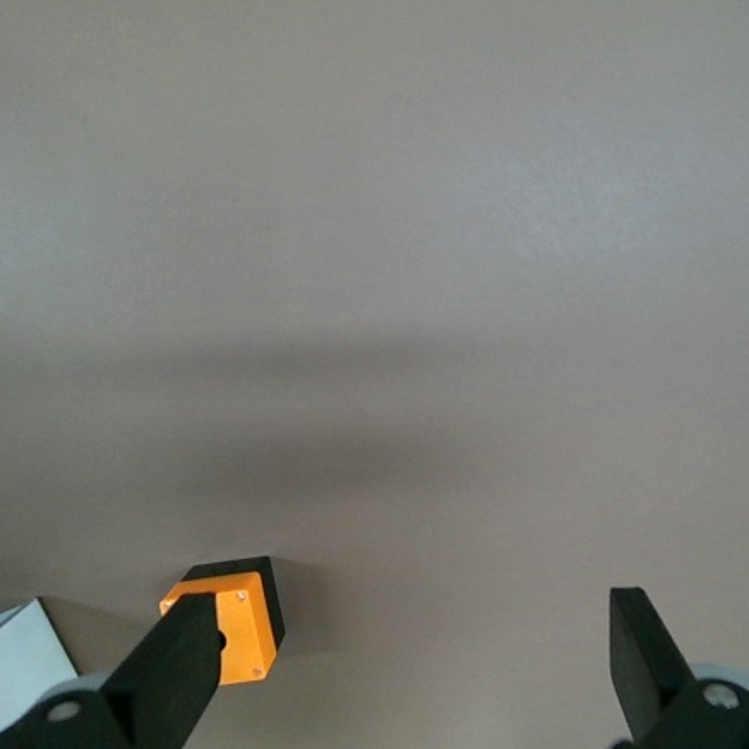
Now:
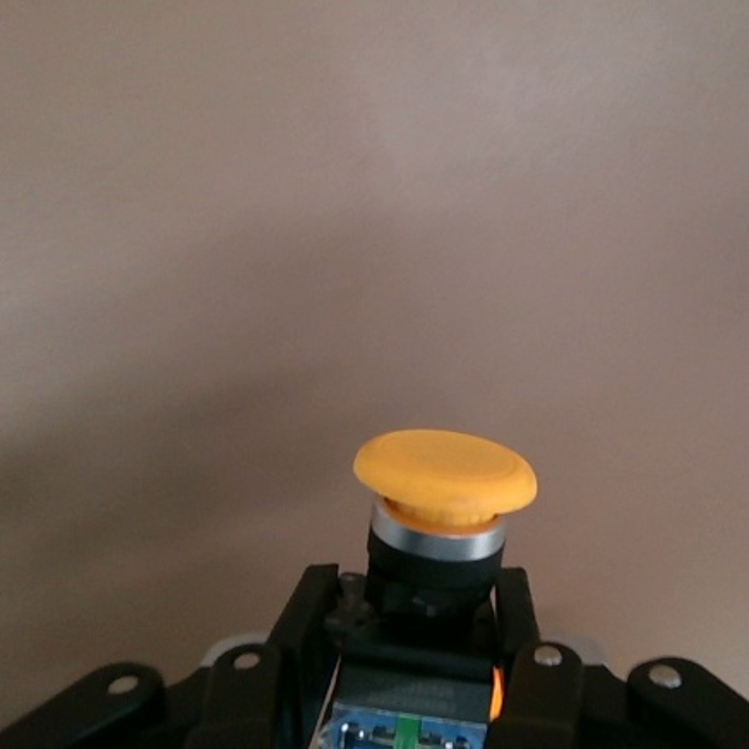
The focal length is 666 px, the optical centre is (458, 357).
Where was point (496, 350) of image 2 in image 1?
[332, 343]
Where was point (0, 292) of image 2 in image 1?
[5, 191]
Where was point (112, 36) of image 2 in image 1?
[137, 51]
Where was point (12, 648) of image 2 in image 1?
out of view
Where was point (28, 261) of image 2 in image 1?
[31, 176]
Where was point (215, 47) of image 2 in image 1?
[200, 76]
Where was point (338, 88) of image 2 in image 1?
[273, 126]
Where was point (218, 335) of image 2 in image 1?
[139, 268]
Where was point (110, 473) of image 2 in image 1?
[31, 343]
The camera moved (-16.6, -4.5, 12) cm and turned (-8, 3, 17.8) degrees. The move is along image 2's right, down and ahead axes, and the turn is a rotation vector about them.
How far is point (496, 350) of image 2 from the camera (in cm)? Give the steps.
Same point in image 1: (332, 343)
Lens distortion: small
Without the rotation = (332, 343) rotated by (8, -3, -17.8) degrees = (282, 296)
Shift in x = 282 - 496 = -214 px
Pixels from centre = 282 - 458 = -176 px
Depth = (focal length · move right - pixels from centre · move ahead) / shift = (666 · (-16.6) - (-176) · 12) / (-214) = (-11055.6 - (-2112)) / (-214) = -8943.6 / (-214) = 41.8 cm
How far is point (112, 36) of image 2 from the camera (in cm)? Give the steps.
Same point in image 1: (137, 51)
Lens distortion: small
Without the rotation = (137, 51) rotated by (8, -3, -17.8) degrees = (-33, 54)
Shift in x = -33 - 112 = -145 px
Pixels from centre = -33 - 458 = -491 px
Depth = (focal length · move right - pixels from centre · move ahead) / shift = (666 · (-16.6) - (-491) · 12) / (-145) = (-11055.6 - (-5892)) / (-145) = -5163.6 / (-145) = 35.6 cm
